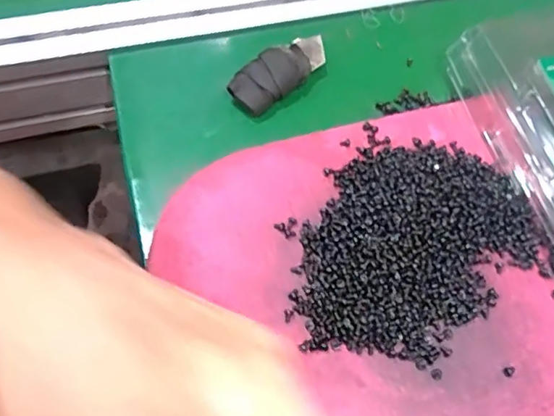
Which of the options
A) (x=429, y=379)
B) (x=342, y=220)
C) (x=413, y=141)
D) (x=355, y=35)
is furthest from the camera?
(x=355, y=35)

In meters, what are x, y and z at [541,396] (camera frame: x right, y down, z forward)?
(0.140, 0.100, 0.278)

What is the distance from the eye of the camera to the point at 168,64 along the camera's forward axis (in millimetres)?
361

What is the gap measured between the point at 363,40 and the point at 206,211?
171 millimetres

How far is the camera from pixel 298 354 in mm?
282

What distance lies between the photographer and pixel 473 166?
13.01 inches

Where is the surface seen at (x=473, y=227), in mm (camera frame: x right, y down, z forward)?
(116, 11, 312)

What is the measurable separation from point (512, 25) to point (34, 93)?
0.34 metres

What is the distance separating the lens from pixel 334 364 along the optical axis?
11.12 inches

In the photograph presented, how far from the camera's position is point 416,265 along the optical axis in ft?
0.98

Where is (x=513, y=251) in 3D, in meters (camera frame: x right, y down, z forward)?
(0.140, 0.026, 0.312)

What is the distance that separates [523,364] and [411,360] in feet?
0.20

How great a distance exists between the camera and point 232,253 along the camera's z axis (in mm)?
306

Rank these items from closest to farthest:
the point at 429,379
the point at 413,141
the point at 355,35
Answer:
the point at 429,379 → the point at 413,141 → the point at 355,35

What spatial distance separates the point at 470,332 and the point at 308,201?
0.12m

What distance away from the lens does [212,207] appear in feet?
1.04

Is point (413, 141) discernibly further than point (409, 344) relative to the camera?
Yes

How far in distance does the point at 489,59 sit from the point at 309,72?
4.63 inches

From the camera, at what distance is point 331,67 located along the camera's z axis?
36.7cm

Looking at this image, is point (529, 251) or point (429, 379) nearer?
point (429, 379)

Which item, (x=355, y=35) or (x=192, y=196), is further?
(x=355, y=35)

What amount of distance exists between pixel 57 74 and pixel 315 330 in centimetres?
25.5

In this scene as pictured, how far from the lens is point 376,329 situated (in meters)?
0.29
